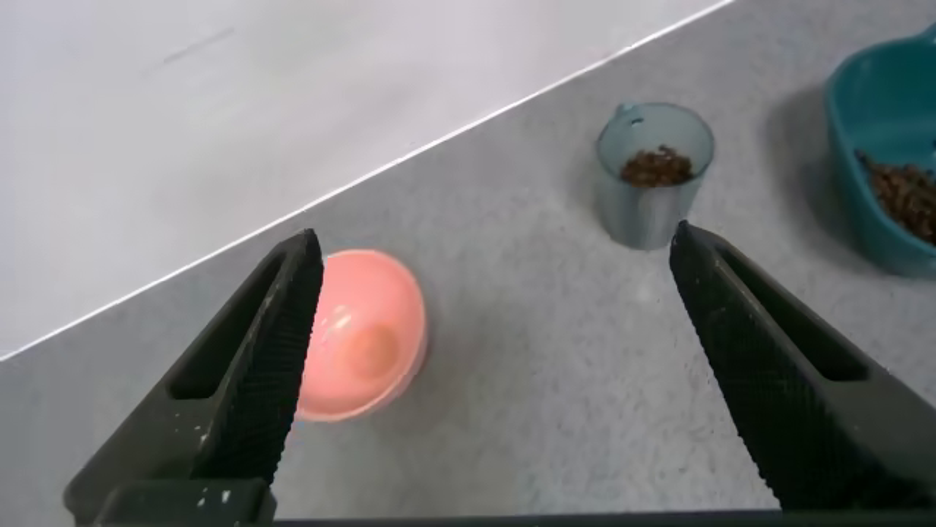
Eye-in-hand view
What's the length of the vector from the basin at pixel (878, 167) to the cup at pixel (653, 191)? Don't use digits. Two hundred thirty-seven millimetres.
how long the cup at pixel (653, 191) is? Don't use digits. One hundred twenty-four millimetres.
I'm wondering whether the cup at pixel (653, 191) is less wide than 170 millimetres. Yep.
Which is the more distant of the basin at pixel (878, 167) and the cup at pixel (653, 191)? The basin.
